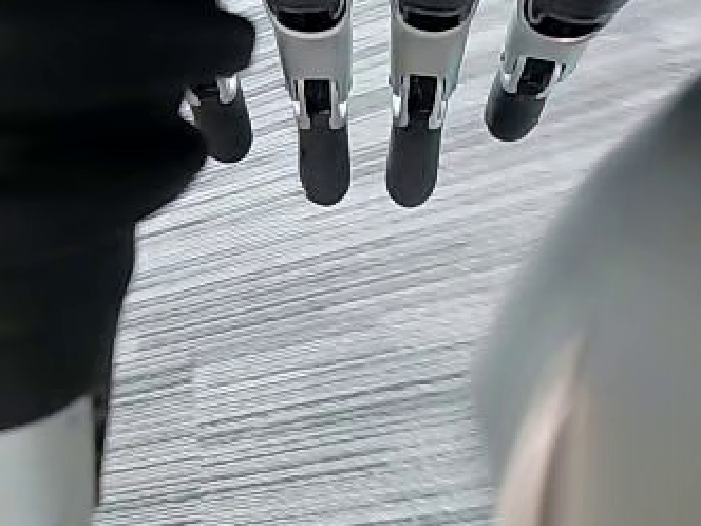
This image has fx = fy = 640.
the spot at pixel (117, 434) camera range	0.718 m
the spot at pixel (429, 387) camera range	0.597 m
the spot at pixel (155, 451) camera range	0.695 m
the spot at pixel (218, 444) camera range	0.669 m
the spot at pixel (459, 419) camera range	0.580 m
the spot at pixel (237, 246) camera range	0.714 m
